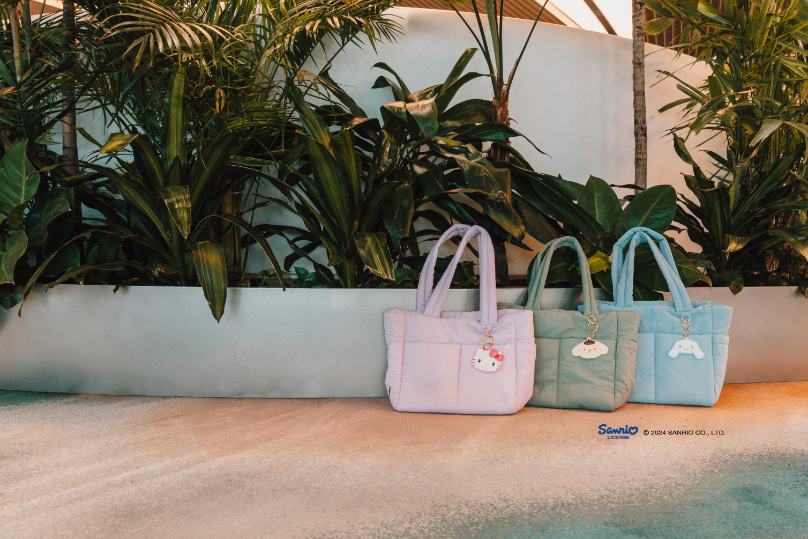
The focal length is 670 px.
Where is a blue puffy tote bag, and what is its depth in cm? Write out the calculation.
Position in the image: (670, 331)
Edge pixels: (629, 230), (701, 405)
Span in pixels = √((701 − 629)² + (405 − 230)²) = 189 px
Actual span ≈ 43.1 cm
Depth = focal length × actual span ÷ span in pixels = 670 × 43.1 ÷ 189 = 152.8 cm
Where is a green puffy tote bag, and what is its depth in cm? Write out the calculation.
Position in the image: (580, 344)
Edge pixels: (551, 241), (598, 408)
Span in pixels = √((598 − 551)² + (408 − 241)²) = 173 px
Actual span ≈ 38.4 cm
Depth = focal length × actual span ÷ span in pixels = 670 × 38.4 ÷ 173 = 148.7 cm
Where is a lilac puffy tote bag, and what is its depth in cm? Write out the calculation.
Position in the image: (461, 344)
Edge pixels: (458, 412), (461, 224)
Span in pixels = √((461 − 458)² + (412 − 224)²) = 188 px
Actual span ≈ 40.6 cm
Depth = focal length × actual span ÷ span in pixels = 670 × 40.6 ÷ 188 = 144.7 cm
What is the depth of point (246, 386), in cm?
158.1
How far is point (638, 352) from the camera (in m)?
1.55
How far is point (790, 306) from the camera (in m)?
1.80
